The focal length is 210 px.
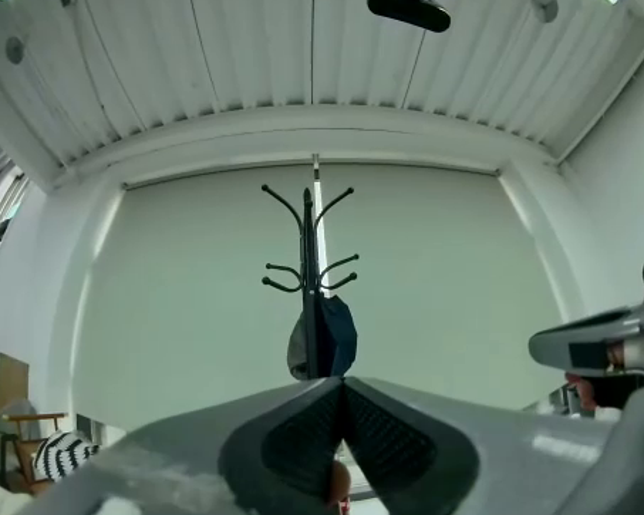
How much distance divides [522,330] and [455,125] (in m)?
1.632

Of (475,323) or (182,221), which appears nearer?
(475,323)

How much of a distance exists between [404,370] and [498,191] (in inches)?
68.61

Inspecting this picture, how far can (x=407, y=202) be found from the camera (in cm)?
139.5

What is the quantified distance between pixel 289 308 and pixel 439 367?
0.827 metres

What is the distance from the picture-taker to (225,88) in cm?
126.2

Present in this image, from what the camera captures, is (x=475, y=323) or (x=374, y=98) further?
(x=374, y=98)

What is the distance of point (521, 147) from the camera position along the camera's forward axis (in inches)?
56.41

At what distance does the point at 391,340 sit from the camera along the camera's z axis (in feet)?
3.219

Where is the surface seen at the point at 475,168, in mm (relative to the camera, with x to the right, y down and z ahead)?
(1344, -806, 1565)

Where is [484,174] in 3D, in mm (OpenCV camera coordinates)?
(1477, -788, 1608)

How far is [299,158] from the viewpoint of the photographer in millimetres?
1506

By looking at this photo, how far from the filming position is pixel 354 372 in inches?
36.05

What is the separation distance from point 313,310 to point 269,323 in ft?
1.846

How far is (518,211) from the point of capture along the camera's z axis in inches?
56.29

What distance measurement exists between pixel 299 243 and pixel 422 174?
1.141 meters

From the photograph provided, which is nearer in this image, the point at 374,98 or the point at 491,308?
the point at 491,308

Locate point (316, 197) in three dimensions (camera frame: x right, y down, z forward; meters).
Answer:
(-0.039, -0.403, 1.400)

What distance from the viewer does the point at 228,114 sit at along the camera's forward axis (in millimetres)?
1420

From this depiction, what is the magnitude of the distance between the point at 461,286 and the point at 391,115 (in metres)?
1.326

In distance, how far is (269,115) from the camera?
1395 millimetres
